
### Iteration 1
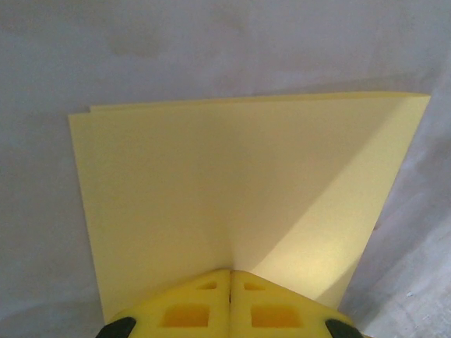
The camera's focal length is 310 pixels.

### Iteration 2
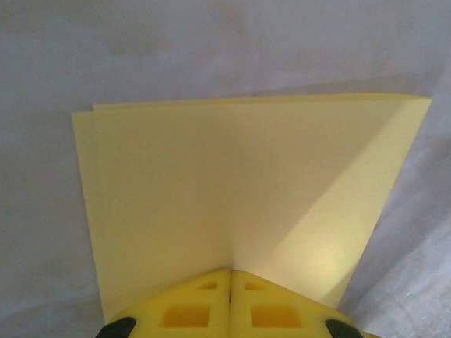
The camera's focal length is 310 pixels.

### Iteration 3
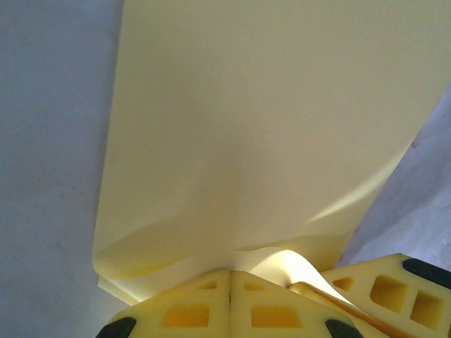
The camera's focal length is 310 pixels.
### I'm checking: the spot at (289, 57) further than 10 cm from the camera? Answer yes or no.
no

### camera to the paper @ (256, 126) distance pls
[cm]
7.1 cm, roughly.

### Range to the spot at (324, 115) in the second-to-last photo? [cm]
8.1 cm or so.

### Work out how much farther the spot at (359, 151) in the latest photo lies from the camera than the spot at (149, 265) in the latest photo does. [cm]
I'd say 2.3 cm.

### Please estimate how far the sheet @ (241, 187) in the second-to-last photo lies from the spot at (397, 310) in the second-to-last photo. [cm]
Looks like 19.0 cm.

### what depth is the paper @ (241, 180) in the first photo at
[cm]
Roughly 7.7 cm.

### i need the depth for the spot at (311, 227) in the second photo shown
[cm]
It's 10.3 cm away.

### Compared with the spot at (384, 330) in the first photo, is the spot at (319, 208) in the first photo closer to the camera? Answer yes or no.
yes

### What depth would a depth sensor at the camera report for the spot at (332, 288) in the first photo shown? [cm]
It's about 13.3 cm away.

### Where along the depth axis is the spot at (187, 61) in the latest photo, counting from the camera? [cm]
Its depth is about 5.5 cm.

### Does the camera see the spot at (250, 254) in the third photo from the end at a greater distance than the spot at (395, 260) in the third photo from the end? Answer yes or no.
no

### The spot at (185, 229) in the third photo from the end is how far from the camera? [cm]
That's 7.5 cm.

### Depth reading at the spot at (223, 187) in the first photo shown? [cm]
It's 7.5 cm away.

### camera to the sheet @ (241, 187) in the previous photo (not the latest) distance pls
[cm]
Depth: 7.8 cm.

